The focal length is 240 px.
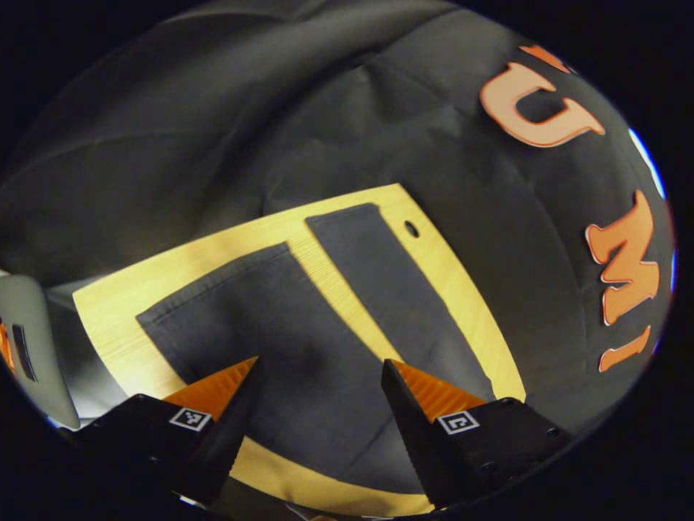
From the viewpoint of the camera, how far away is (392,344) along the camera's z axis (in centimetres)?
34.9

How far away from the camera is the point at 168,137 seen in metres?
0.388

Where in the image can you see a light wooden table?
(110, 304)

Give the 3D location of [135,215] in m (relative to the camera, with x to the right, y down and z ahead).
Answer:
(-0.668, -0.173, 0.494)

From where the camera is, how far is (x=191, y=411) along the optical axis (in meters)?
0.056

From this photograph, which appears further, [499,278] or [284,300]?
[499,278]

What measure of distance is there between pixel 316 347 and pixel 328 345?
0.018 m

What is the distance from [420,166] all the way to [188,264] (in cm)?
67.5

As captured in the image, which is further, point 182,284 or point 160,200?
point 160,200

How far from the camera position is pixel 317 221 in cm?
39.3

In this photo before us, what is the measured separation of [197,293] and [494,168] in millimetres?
745

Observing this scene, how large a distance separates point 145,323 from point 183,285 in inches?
2.69

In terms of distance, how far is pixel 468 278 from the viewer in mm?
698

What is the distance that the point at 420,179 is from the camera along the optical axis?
66.1 centimetres

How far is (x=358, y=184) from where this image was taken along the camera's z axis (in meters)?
0.748

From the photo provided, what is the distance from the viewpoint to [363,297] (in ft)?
1.207

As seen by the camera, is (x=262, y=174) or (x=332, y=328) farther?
(x=262, y=174)

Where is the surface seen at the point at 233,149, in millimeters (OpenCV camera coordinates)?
(-349, -406, 592)
